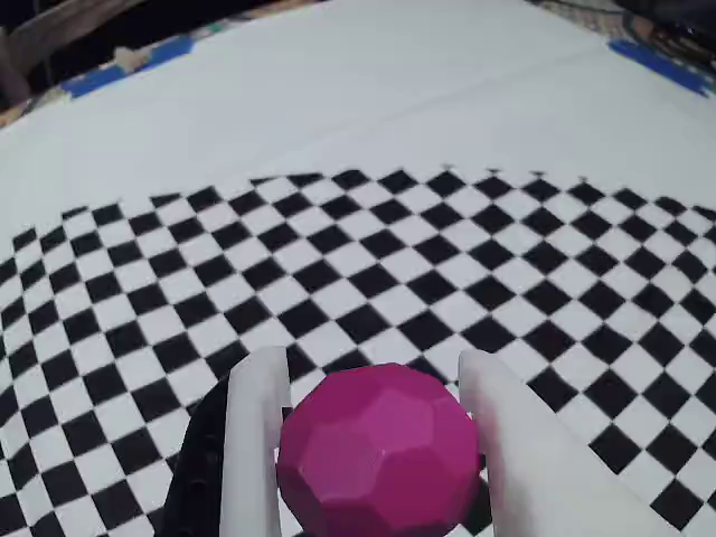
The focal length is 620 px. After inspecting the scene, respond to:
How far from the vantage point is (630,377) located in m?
0.256

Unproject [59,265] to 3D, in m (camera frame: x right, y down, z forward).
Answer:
(-0.199, 0.001, 0.304)

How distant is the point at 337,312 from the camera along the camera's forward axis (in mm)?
287

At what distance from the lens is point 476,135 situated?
39.9 cm

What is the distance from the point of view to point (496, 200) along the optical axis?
348 mm

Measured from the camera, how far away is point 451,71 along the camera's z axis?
18.62 inches

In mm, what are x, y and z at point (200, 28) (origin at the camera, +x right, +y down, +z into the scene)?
(-212, -248, 570)

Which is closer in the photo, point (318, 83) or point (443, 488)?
point (443, 488)

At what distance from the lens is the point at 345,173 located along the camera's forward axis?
0.368 meters

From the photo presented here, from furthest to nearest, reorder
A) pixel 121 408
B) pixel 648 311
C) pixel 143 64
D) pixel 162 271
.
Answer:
pixel 143 64 > pixel 162 271 > pixel 648 311 > pixel 121 408

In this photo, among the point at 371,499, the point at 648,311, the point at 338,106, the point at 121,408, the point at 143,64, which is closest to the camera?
the point at 371,499

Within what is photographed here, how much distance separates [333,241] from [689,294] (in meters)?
0.193

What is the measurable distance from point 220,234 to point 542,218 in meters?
0.179

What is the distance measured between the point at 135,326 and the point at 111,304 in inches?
0.90

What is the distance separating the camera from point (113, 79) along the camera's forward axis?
1.607ft

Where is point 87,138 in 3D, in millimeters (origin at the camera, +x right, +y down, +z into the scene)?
(-247, -99, 413)

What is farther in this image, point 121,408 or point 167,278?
point 167,278

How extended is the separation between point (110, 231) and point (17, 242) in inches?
2.97

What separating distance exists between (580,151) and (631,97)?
11.1 cm

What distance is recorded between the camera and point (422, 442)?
0.089 m

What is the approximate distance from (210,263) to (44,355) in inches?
4.26

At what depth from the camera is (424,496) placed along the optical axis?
0.285ft

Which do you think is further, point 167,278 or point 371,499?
point 167,278
